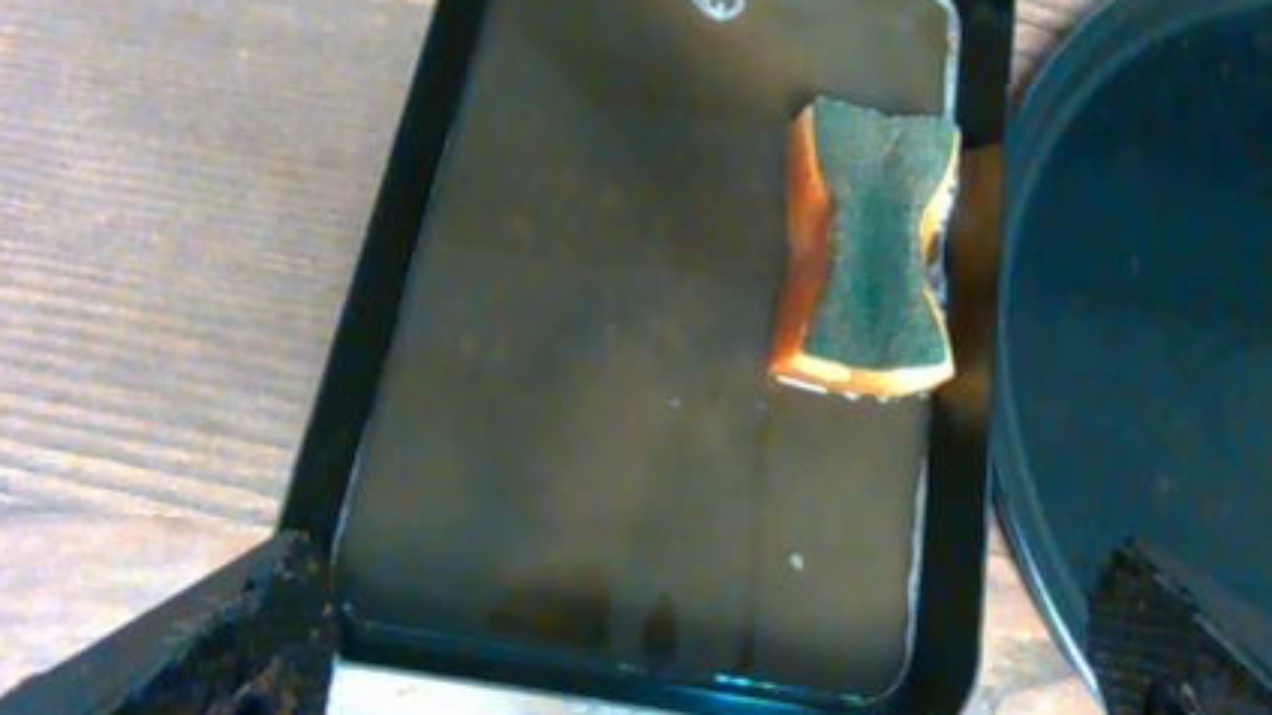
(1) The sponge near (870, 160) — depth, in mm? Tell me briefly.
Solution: The sponge near (870, 160) sits 319 millimetres from the camera.
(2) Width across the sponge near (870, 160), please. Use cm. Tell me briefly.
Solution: Side to side, the width of the sponge near (870, 160) is about 4.8 centimetres.
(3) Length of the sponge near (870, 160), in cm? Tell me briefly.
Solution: Tip to tip, the sponge near (870, 160) measures about 9.2 centimetres.
